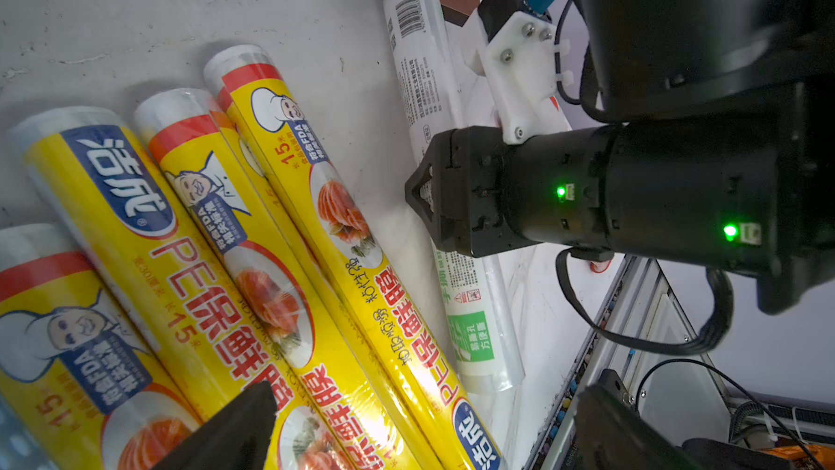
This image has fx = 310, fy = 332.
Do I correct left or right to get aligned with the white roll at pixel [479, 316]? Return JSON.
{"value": "right"}
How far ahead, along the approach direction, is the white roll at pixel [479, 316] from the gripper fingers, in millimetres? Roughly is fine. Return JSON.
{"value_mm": 116}
